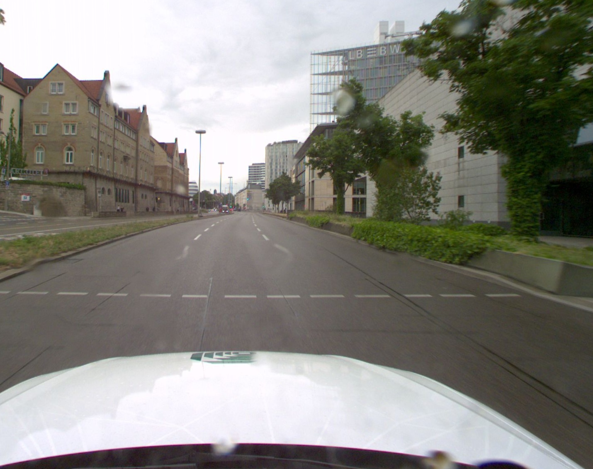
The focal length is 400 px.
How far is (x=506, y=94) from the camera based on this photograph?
12.6m

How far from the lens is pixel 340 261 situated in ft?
34.8

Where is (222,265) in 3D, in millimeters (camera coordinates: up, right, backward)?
(-762, -1892, -9855)

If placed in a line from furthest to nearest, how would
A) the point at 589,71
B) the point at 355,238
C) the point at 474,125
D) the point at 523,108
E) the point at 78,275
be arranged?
the point at 355,238, the point at 474,125, the point at 523,108, the point at 589,71, the point at 78,275

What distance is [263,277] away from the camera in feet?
27.5

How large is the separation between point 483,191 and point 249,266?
1953 centimetres

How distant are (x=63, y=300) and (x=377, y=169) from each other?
20504 millimetres

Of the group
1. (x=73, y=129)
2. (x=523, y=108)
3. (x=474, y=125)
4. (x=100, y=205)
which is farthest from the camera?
(x=100, y=205)

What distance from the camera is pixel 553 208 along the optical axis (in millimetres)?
25587

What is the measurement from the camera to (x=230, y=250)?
13.0m

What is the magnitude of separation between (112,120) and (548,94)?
61.2 m

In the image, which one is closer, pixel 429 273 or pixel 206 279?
pixel 206 279

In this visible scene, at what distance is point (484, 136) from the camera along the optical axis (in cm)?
1391

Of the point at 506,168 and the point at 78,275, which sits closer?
the point at 78,275

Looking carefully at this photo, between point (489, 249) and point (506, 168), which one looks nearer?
point (489, 249)

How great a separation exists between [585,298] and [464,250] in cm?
271

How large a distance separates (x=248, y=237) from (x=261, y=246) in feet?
12.0

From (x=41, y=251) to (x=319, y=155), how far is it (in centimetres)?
2934

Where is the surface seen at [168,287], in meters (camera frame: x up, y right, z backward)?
(-0.95, -2.33, -6.98)

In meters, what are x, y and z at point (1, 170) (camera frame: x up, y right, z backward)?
(7.14, -34.39, -40.64)

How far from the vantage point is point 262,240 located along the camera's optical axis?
16.7 metres

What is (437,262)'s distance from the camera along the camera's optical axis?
10249 mm

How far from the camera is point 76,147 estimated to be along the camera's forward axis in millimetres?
49524
